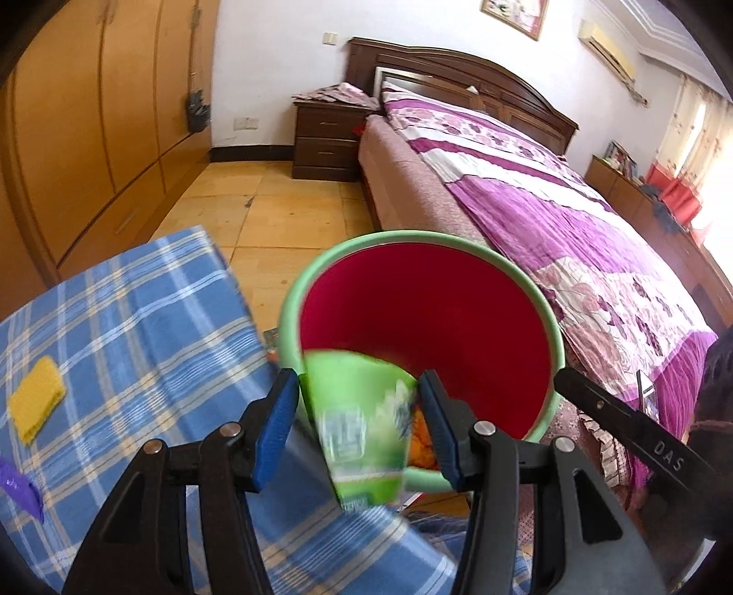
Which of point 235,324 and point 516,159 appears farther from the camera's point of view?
point 516,159

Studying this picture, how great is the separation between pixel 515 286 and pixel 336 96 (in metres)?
1.650

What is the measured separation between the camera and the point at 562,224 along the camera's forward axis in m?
0.684

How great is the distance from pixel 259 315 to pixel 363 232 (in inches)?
26.31

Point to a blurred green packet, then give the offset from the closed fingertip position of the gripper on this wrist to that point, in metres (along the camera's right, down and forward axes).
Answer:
(361, 425), offset (0.000, 0.008, -0.039)

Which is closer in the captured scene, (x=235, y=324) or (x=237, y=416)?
(x=237, y=416)

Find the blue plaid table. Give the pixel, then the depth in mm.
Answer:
(137, 320), 191 mm

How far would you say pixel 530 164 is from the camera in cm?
123.1

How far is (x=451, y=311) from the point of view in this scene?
330 millimetres

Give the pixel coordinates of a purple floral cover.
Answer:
[572,219]

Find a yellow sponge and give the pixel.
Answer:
(36,398)

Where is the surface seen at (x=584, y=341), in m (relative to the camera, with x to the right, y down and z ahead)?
(0.346, 0.060, 0.336)

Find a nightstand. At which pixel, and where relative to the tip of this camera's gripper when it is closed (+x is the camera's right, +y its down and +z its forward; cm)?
(328,137), offset (-20.5, -101.9, 132.5)

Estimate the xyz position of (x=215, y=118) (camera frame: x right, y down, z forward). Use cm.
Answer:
(-104.2, -130.1, 147.0)

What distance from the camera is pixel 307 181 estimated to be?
165.1cm

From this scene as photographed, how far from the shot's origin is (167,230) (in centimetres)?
111.7

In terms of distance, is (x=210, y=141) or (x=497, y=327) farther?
(x=210, y=141)

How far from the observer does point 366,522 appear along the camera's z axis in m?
0.130

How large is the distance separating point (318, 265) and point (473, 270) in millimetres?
167

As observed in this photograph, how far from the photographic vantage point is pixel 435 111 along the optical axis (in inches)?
53.16

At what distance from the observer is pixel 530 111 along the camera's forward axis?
1.598 m

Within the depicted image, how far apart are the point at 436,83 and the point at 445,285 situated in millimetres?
1872
